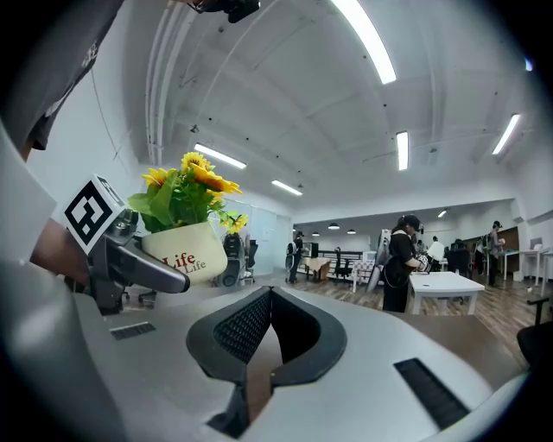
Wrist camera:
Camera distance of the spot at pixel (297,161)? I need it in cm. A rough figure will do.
Approximately 392 cm.
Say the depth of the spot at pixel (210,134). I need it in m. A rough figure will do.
Looks like 2.67 m.
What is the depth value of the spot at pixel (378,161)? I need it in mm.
Its depth is about 3189 mm.
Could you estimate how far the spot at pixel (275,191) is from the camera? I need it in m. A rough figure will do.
5.19 m or so.
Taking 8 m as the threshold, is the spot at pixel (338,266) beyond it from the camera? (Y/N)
N
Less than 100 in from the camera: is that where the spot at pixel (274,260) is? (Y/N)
N
